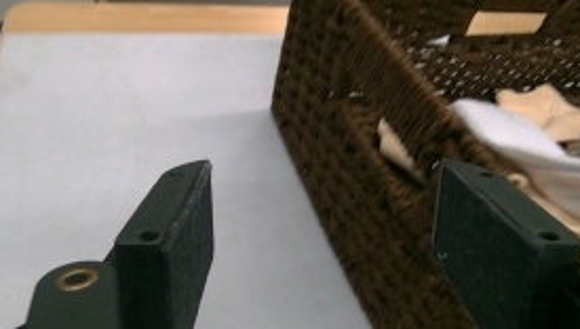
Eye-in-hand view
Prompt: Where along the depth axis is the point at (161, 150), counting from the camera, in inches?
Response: 12.2 in

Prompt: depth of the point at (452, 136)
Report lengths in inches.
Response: 6.8 in

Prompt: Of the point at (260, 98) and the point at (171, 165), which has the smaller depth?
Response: the point at (171, 165)

